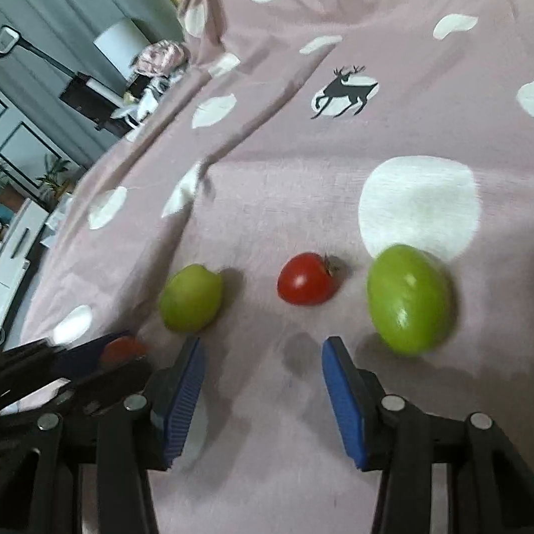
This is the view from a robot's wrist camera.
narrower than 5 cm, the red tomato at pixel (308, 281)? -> yes
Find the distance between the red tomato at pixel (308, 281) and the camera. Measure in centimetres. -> It's roughly 15.4 cm from the lens.
